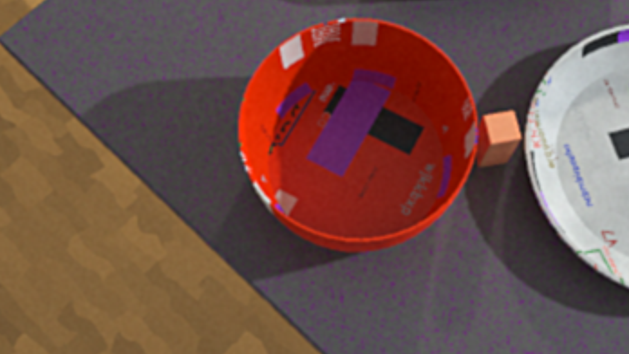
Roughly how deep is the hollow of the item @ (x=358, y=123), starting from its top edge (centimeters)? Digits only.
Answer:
7.8
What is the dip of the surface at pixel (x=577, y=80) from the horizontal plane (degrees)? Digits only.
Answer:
23
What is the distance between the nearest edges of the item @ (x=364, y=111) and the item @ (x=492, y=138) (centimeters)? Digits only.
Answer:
1.2
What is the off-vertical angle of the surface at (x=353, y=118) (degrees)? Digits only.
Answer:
90
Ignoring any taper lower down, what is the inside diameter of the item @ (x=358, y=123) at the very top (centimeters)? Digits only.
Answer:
15.9
